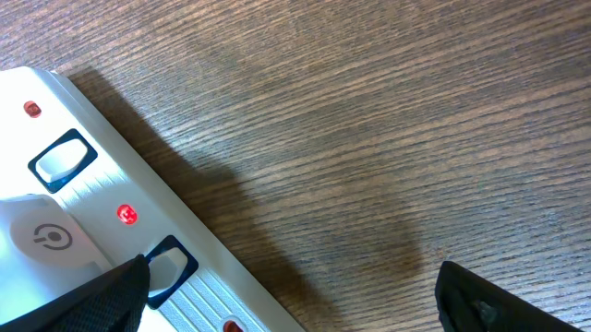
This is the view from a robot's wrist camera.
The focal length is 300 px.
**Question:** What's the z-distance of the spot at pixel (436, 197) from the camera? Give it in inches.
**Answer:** 4.2 inches

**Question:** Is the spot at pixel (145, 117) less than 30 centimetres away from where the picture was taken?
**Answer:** yes

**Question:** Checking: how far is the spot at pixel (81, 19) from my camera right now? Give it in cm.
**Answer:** 12.9 centimetres

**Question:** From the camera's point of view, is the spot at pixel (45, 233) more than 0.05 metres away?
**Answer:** yes

